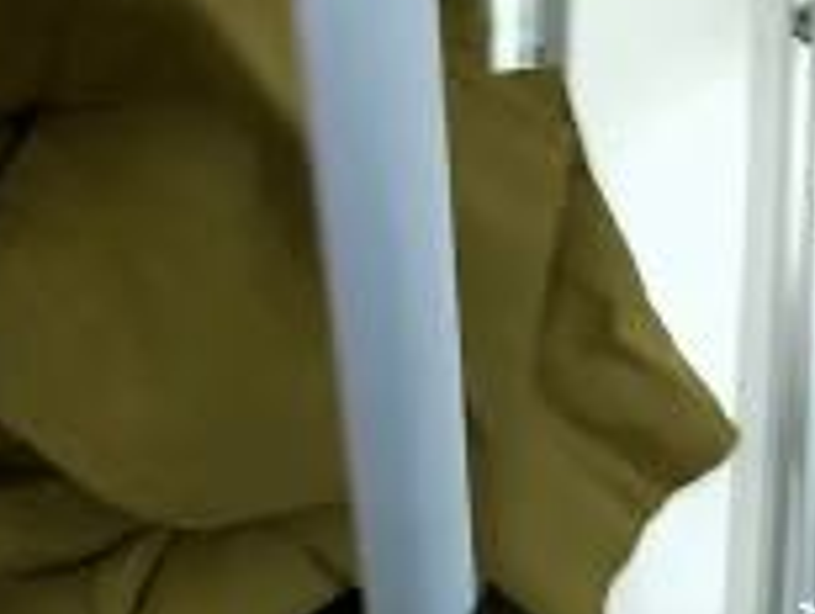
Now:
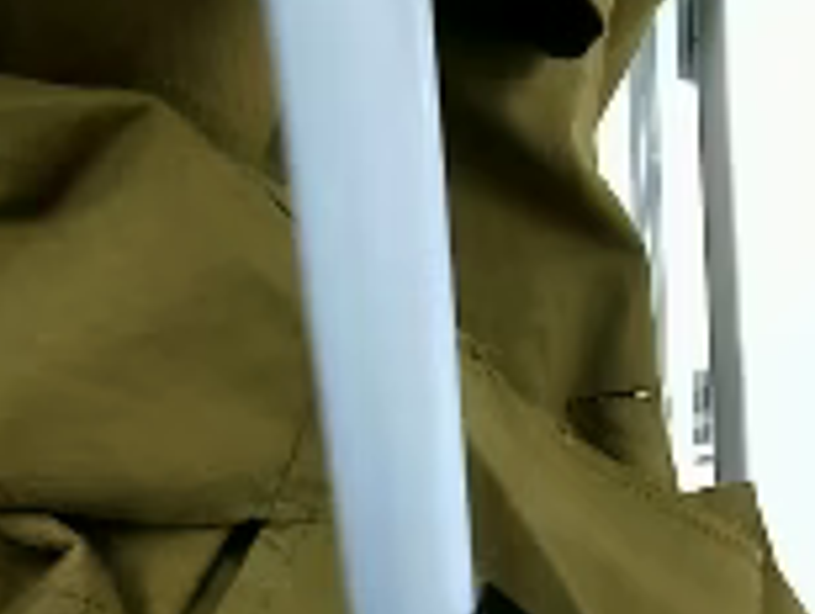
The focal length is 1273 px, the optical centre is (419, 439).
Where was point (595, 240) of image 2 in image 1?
out of view
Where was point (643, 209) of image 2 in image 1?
out of view
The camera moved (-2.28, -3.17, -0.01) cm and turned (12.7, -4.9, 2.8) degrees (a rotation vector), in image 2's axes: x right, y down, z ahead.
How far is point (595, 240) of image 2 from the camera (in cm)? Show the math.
Same point in image 1: out of view, so can't triangulate
Depth by eye ≈ 28.9 cm
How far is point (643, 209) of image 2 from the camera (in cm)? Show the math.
Same point in image 1: out of view, so can't triangulate
Depth by eye ≈ 35.1 cm
